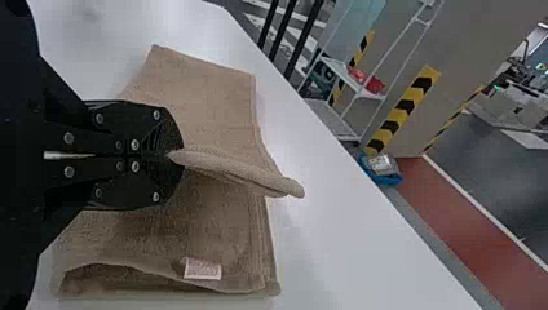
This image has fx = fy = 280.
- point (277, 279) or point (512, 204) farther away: Point (512, 204)
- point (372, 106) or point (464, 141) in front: Point (372, 106)
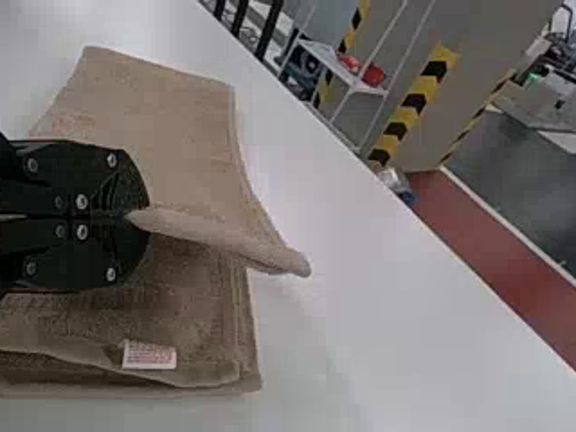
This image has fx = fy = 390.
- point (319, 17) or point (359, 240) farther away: Point (319, 17)
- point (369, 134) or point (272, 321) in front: Point (272, 321)
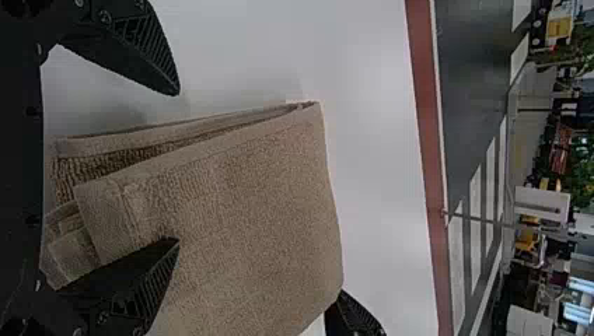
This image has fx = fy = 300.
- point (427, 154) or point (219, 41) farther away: Point (427, 154)
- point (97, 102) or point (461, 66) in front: Point (97, 102)
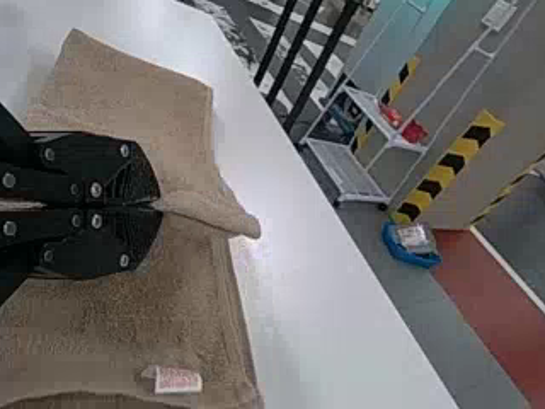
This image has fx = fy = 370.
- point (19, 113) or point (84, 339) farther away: Point (19, 113)
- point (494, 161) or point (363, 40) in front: Point (494, 161)
